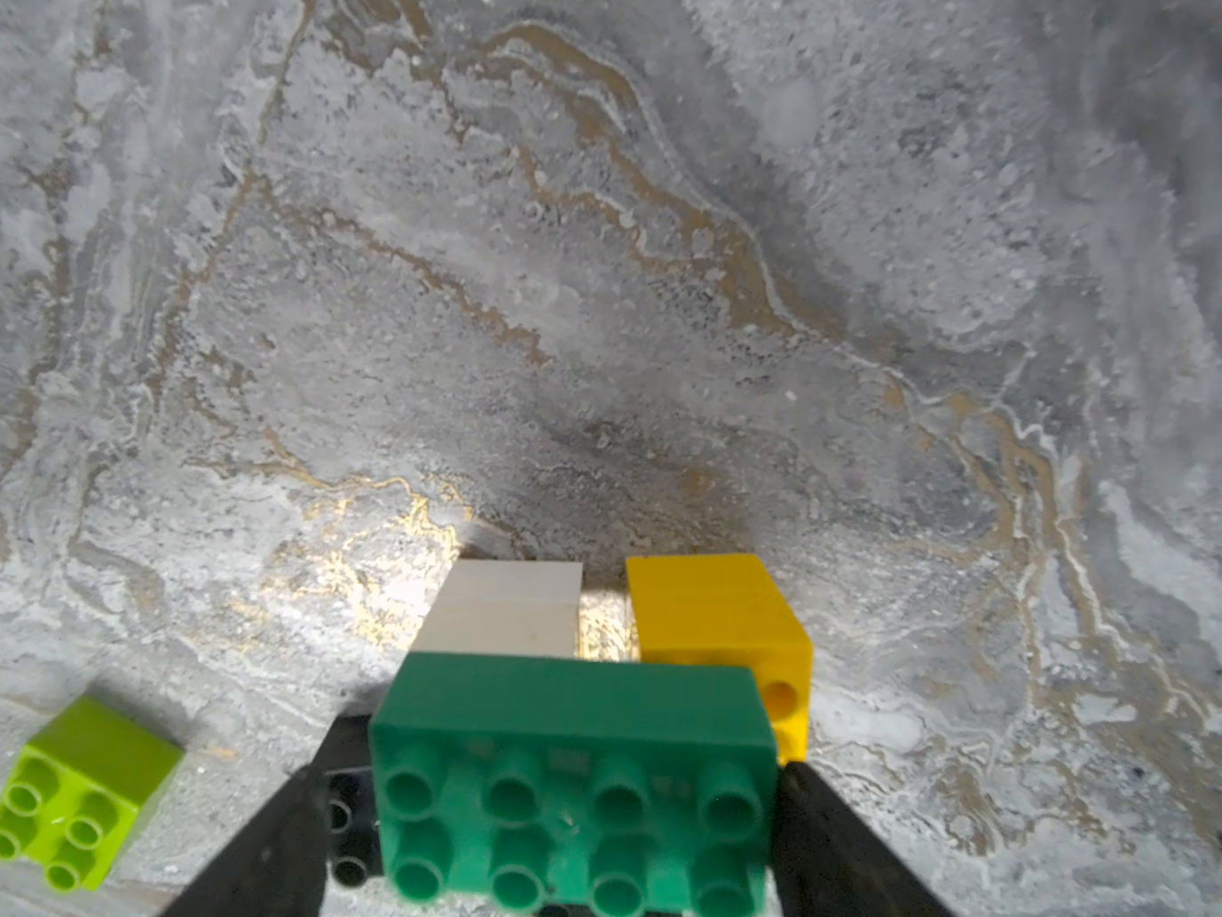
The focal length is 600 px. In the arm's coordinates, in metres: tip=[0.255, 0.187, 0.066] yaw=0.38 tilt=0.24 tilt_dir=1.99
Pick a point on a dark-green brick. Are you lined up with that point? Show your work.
Dark-green brick: pixel (569, 770)
Spot straight below the gripper: (561, 800)
Offset right in the picture ≈ 0.001 m
Offset up in the picture ≈ 0.009 m
Picture right, in the arm's axes = (cos(yaw), sin(yaw)) = (cos(0.38), sin(0.38)) = (0.929, 0.371)
Picture up, in the arm's axes = (-sin(yaw), cos(yaw)) = (-0.371, 0.929)
Move = offset right * picture right + offset up * picture up = 0.001 * (0.929, 0.371) + 0.009 * (-0.371, 0.929) = (-0.002, 0.009) m
New position = tip + move = (0.255, 0.187) + (-0.002, 0.009) = (0.253, 0.196) m
Length of the move = sqrt((-0.002)^2 + 0.009^2) = 0.009 m
Lined up (within 0.02 m)? 0.009 < 0.02, so yes
